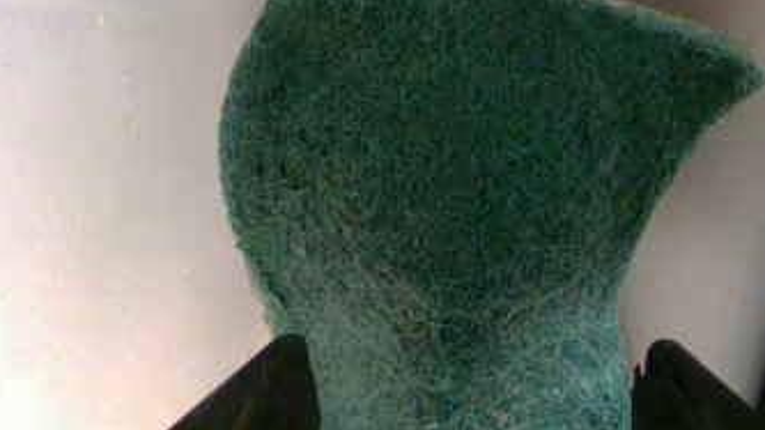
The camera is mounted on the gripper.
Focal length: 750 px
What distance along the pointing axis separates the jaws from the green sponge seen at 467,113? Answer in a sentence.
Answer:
The green sponge seen at 467,113 lies ahead of the gripper tips, along the gripper axis, by 2 centimeters.
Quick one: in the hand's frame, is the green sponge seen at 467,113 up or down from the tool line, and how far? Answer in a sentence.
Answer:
The up/down offset of the green sponge seen at 467,113 from the tool axis, in the gripper frame, is 3 centimeters up.
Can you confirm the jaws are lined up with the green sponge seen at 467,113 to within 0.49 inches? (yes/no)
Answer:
No.
